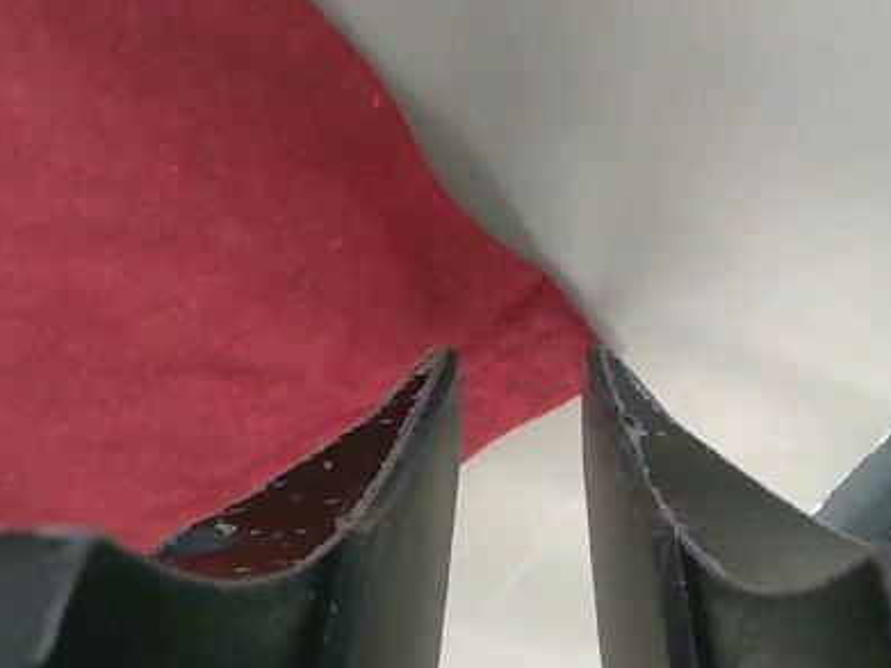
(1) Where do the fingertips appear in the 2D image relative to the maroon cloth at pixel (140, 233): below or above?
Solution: below
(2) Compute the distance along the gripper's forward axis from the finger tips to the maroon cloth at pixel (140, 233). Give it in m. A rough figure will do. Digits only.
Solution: 0.02
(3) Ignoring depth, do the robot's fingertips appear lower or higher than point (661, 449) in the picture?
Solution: higher
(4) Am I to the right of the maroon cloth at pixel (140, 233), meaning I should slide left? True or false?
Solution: true
